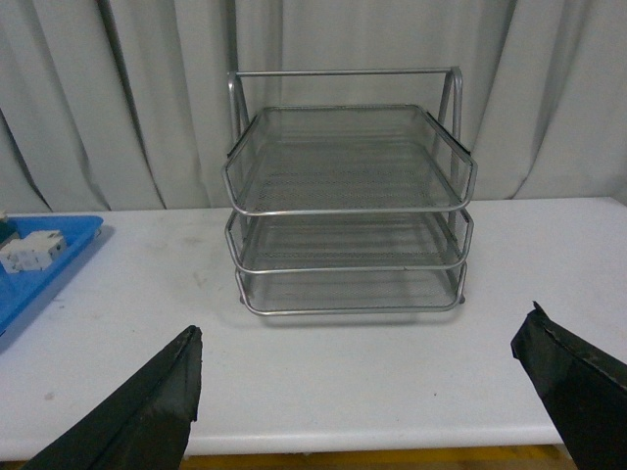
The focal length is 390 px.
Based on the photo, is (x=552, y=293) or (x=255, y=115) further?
(x=255, y=115)

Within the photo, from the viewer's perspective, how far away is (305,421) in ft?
1.198

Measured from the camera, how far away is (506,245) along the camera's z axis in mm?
608

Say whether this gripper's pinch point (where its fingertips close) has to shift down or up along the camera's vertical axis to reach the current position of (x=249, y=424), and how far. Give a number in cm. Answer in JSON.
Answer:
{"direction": "down", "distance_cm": 15.1}

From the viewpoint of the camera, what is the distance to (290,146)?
0.676 metres

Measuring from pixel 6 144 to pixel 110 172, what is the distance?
168mm

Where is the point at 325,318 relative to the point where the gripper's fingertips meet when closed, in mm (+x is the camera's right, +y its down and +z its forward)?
(7, 75, 382)

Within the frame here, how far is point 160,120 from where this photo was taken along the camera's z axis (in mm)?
637

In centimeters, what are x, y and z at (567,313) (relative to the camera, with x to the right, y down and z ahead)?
(31.4, 9.2, 47.8)

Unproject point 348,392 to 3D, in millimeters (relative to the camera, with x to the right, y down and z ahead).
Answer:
(34, 153, 391)

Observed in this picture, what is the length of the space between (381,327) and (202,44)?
1.548 feet

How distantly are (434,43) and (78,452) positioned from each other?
656mm

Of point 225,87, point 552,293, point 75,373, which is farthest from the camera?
point 225,87

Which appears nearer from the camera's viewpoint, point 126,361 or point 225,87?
point 126,361

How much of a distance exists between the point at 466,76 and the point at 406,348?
0.439m

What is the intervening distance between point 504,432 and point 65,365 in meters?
0.457

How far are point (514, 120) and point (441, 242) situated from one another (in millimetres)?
273

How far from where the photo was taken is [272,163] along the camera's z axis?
675 millimetres

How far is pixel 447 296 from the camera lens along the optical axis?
0.508m

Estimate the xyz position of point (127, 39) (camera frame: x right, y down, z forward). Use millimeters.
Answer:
(-272, -292, 564)

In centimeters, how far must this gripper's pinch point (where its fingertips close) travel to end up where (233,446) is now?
31.2

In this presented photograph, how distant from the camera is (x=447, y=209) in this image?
0.378 metres

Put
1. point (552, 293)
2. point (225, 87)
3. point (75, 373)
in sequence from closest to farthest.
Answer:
point (75, 373) < point (552, 293) < point (225, 87)

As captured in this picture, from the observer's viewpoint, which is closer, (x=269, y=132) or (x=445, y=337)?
(x=445, y=337)

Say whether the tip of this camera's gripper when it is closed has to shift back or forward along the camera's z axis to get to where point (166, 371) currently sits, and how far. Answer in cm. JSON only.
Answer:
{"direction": "back", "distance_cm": 2.1}

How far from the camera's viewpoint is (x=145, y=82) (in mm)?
597

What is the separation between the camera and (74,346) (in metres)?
0.452
